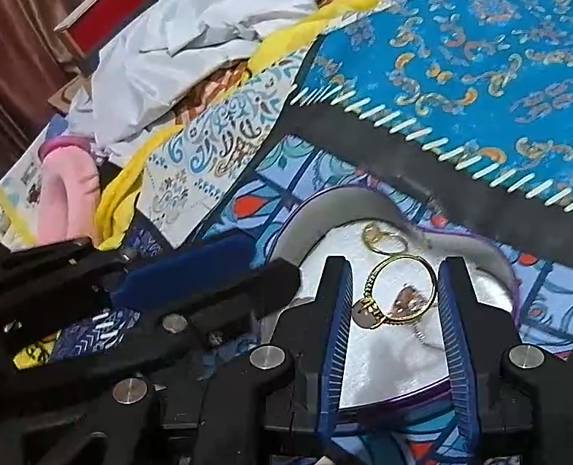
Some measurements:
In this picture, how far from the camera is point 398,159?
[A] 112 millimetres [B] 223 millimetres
B

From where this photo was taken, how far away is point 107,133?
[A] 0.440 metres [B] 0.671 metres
B

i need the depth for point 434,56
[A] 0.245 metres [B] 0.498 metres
A

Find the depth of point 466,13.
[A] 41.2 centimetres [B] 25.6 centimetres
B

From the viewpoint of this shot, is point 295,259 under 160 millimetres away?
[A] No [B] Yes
A

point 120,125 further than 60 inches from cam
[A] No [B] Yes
A

